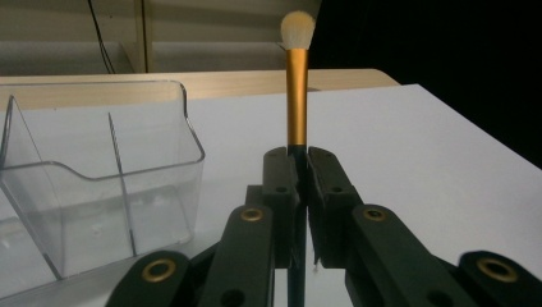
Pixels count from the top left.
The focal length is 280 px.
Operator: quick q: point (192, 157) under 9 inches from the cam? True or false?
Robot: True
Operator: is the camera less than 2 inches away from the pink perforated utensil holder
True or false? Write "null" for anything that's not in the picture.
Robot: null
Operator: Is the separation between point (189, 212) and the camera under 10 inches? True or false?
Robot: True
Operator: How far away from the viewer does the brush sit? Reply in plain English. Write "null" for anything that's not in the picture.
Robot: The camera sees the brush at a depth of 3.4 inches.
